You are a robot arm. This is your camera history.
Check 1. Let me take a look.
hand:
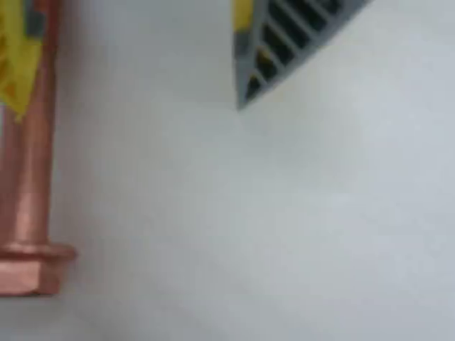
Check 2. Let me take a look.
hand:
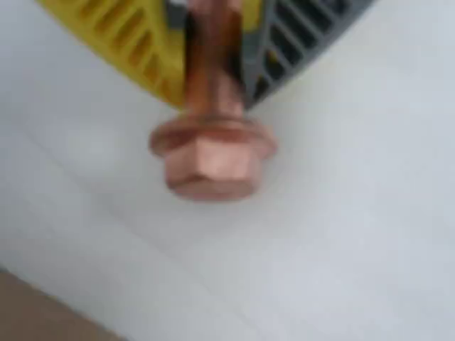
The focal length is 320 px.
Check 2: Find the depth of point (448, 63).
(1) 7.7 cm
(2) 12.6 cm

(2) 12.6 cm

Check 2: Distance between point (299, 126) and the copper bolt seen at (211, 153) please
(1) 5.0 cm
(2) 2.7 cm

(1) 5.0 cm

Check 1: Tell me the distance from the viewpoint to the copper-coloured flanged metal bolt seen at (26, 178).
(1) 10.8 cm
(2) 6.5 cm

(1) 10.8 cm

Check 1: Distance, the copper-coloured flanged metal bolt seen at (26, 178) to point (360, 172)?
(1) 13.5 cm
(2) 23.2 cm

(1) 13.5 cm

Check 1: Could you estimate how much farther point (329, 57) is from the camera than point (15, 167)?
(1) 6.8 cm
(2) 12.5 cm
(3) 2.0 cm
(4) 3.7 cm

(4) 3.7 cm

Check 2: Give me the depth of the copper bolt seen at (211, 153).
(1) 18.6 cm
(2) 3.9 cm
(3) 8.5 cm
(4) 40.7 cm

(3) 8.5 cm

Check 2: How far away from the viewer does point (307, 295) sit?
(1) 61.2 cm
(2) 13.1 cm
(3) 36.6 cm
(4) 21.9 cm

(2) 13.1 cm

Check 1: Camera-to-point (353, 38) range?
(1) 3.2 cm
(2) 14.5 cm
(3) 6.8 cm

(2) 14.5 cm

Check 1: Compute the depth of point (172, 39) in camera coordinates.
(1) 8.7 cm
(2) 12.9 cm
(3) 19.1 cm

(2) 12.9 cm

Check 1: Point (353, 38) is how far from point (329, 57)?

1.5 cm

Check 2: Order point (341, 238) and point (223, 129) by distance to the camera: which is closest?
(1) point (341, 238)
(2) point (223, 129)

(2) point (223, 129)

